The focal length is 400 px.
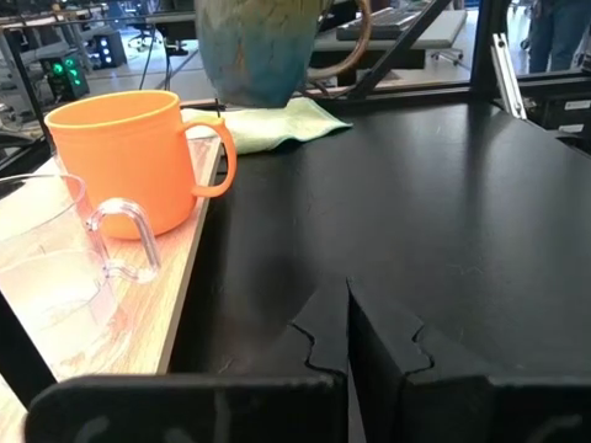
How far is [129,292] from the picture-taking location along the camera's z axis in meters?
0.25

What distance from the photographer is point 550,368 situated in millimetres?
218

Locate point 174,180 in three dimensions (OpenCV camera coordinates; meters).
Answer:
(-0.083, -0.028, 0.278)

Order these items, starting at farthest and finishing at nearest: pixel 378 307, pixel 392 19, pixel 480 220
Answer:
pixel 392 19 > pixel 480 220 > pixel 378 307

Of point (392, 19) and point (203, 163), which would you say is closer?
point (203, 163)

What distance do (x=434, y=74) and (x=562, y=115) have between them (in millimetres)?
246

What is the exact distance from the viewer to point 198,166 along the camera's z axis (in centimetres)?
41.2

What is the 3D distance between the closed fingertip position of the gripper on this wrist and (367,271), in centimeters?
20.2

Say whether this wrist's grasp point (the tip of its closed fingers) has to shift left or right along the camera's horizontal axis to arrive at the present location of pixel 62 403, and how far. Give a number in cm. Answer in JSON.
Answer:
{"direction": "left", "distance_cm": 3.5}

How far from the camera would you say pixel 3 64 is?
3.62m

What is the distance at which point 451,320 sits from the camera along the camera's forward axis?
25.6 centimetres

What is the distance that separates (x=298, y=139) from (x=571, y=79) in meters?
0.47

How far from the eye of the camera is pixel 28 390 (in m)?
0.10

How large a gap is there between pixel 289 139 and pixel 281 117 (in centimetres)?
5.0

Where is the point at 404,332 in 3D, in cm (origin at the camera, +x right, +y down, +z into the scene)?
(1.9, 2.0, 6.9)

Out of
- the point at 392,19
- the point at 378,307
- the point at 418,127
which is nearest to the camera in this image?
the point at 378,307

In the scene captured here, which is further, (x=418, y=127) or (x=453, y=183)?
(x=418, y=127)

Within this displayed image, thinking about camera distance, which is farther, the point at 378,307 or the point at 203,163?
the point at 203,163

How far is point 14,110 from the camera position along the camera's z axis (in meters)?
3.55

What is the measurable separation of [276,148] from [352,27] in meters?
0.48

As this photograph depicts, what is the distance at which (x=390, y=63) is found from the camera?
2.073 ft

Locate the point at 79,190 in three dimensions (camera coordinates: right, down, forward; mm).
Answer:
(-99, -14, 186)

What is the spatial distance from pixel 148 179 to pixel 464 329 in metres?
0.23

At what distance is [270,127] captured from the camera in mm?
551

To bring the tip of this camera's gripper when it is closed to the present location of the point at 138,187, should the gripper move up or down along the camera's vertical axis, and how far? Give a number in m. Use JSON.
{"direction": "up", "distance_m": 0.042}

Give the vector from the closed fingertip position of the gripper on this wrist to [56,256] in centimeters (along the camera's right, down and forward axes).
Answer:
(-11.0, -0.6, 5.3)

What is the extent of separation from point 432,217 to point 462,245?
0.154ft
